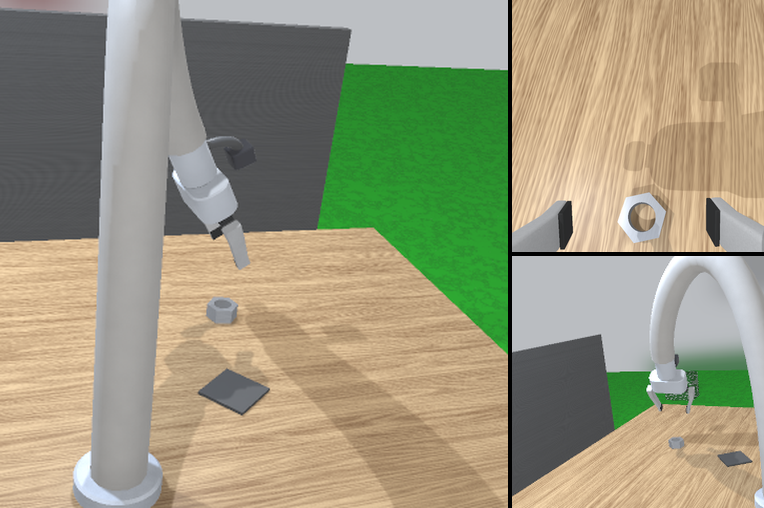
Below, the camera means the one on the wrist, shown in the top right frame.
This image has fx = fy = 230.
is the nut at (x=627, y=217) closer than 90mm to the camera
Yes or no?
no
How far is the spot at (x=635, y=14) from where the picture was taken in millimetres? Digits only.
328
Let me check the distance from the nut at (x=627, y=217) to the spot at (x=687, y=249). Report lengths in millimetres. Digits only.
63
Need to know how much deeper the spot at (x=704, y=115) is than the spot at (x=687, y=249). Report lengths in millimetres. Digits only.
50
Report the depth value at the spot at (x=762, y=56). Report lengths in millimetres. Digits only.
282
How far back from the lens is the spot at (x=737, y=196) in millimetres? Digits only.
223
